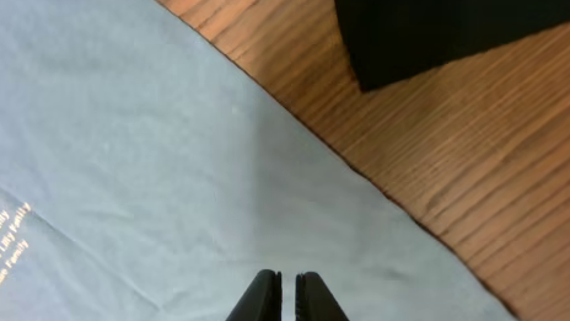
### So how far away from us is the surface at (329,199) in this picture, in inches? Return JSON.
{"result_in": 8.5}

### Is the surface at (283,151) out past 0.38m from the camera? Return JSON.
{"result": false}

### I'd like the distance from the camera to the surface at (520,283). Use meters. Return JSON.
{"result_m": 0.230}

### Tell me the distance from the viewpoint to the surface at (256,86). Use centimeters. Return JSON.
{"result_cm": 19.5}

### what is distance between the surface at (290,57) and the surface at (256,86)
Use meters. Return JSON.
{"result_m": 0.022}

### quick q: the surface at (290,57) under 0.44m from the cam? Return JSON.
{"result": true}

